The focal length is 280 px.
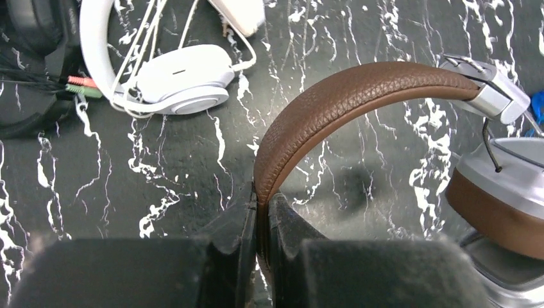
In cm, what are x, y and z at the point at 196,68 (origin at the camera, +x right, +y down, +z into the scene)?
(-6.0, -7.5, 23.7)

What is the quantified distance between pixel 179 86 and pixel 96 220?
0.189 metres

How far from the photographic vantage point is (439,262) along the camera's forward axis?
32 mm

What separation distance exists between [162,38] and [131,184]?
0.165 meters

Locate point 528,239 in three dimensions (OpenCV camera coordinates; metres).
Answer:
(0.132, 0.041, 0.138)

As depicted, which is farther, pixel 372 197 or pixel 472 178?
pixel 372 197

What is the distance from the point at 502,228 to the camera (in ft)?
0.479

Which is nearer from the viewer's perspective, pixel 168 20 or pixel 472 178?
pixel 472 178

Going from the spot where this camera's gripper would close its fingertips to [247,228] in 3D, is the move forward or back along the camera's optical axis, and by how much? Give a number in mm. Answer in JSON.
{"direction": "back", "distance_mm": 63}

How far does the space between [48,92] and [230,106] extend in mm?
173

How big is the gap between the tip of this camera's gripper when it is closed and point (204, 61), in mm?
146

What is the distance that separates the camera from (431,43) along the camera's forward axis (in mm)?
327

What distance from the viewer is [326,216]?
0.325 metres

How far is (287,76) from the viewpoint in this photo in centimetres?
31.6

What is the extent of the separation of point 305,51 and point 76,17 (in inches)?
9.28

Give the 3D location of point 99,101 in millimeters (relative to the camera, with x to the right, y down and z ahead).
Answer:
(-184, -61, 303)

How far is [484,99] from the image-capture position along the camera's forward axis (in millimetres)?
112

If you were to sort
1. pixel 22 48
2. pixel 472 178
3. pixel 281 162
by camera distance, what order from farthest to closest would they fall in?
pixel 22 48 > pixel 472 178 > pixel 281 162

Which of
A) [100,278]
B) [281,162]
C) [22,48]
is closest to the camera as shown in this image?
[100,278]

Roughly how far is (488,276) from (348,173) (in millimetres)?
167

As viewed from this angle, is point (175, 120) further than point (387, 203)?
No

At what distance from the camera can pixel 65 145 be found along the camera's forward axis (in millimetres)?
302

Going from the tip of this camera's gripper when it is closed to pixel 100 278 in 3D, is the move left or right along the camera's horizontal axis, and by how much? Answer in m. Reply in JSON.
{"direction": "left", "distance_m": 0.016}

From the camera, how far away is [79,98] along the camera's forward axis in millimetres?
301

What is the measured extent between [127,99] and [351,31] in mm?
262

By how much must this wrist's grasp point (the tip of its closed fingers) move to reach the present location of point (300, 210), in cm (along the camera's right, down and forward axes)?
(4.1, 4.4, 17.4)

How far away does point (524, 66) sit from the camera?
336mm
